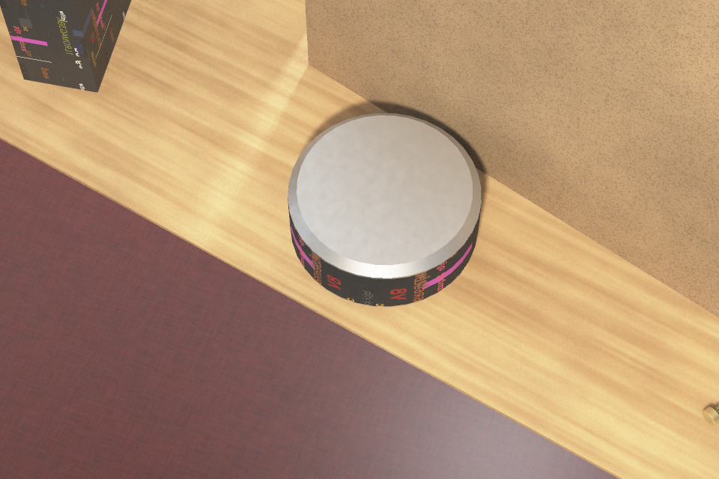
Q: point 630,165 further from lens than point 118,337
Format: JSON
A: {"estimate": false}
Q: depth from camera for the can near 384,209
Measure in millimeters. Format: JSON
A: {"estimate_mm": 686}
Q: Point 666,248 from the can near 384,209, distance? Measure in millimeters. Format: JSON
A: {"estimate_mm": 123}
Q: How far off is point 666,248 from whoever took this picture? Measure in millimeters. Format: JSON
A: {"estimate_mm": 684}
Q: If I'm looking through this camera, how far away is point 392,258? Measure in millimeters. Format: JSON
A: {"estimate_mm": 674}
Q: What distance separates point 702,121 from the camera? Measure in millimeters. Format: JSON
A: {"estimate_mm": 602}
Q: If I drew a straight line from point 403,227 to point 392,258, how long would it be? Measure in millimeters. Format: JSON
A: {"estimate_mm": 16}
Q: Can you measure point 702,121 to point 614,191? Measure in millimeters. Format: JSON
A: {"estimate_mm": 82}
